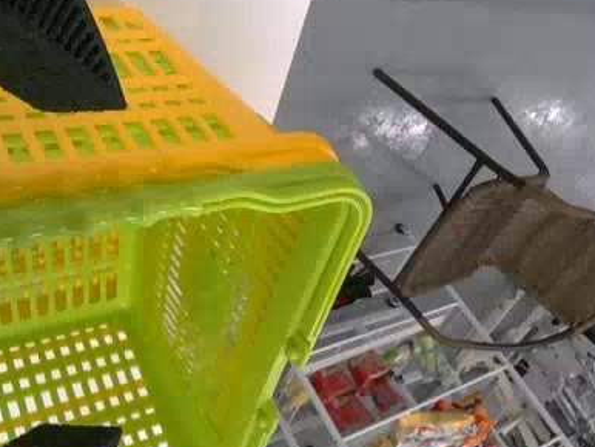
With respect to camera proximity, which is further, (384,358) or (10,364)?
(384,358)

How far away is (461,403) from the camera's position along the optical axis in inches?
78.20

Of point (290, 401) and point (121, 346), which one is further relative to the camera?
point (290, 401)

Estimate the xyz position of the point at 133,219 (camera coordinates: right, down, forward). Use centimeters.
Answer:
(-5.6, -0.1, 21.4)

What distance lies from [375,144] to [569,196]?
1.530m

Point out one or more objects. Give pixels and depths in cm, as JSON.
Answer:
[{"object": "green basket", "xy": [34, 367], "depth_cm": 50.1}]

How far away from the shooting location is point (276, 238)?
1.092 ft

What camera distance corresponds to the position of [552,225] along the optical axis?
172.2 centimetres

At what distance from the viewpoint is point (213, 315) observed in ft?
1.381

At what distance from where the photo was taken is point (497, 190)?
4.848ft

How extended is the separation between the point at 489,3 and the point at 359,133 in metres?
0.491

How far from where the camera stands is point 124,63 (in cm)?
31.7

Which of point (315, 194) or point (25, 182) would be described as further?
point (315, 194)

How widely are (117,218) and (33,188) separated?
2.9 centimetres

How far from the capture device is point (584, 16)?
188.7cm

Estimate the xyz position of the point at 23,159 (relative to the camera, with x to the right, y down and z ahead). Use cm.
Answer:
(-10.2, -2.3, 23.5)

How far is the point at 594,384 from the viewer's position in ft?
11.457

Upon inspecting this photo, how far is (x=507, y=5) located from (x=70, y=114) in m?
1.664
